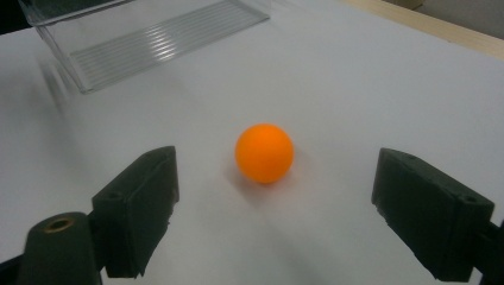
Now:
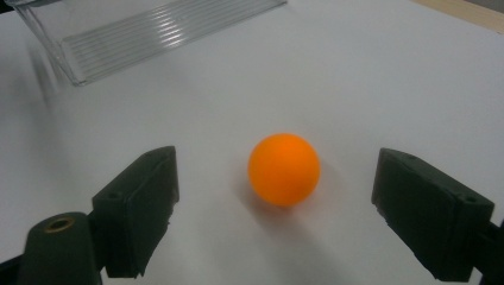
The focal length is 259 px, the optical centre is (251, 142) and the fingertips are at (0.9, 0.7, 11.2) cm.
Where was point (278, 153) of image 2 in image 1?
[259, 140]
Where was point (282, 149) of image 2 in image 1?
[263, 137]
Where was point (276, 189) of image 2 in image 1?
[259, 169]
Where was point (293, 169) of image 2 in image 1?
[271, 152]
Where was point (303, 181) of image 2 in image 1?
[281, 162]
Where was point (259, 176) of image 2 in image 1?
[245, 160]
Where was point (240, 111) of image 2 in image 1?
[229, 110]
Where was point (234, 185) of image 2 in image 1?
[225, 170]
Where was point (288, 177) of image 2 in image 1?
[268, 159]
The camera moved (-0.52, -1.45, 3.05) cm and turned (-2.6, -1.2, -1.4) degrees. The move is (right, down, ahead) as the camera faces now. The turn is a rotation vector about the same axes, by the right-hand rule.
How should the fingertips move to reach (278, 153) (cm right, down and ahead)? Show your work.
Match in image 1: (259, 140)
Lens distortion: small
With the camera's turn undone = (259, 140) rotated by (2.6, 1.2, 1.4) degrees = (265, 128)
Parallax in y = 128 - 153 = -25 px
Pixels from centre = 128 - 142 = -14 px
Depth = (focal length * move down - pixels from centre * move ahead) / parallax = (259 * (-1.45) - (-14) * 3.05) / (-25) = (-375.55 - (-42.7)) / (-25) = -332.85 / (-25) = 13.3 cm
Right of the camera = (x - centre x) * depth / focal length = (278 - 251) * 13.3 / 259 = 1.4 cm
Down from the camera = (y - centre y) * depth / focal length = (153 - 142) * 13.3 / 259 = 0.6 cm
Offset = (right, down, depth) - fingertips = (1.4, 0.6, 13.3) - (0.9, 0.7, 11.2) = (0.5, -0.1, 2.1) cm
Would closing now pinch that exact spot? no
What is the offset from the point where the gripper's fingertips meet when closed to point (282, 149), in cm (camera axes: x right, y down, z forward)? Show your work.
Match in image 1: (263, 137)
Lens distortion: small
With the camera's turn undone = (263, 137) rotated by (2.6, 1.2, 1.4) degrees = (269, 126)
Parallax in y = 126 - 149 = -23 px
Pixels from centre = 126 - 142 = -16 px
Depth = (focal length * move down - pixels from centre * move ahead) / parallax = (259 * (-1.45) - (-16) * 3.05) / (-23) = (-375.55 - (-48.8)) / (-23) = -326.75 / (-23) = 14.2 cm
Right of the camera = (x - centre x) * depth / focal length = (282 - 251) * 14.2 / 259 = 1.7 cm
Down from the camera = (y - centre y) * depth / focal length = (149 - 142) * 14.2 / 259 = 0.4 cm
Offset = (right, down, depth) - fingertips = (1.7, 0.4, 14.2) - (0.9, 0.7, 11.2) = (0.8, -0.3, 3.0) cm
Would closing now pinch that exact spot? no
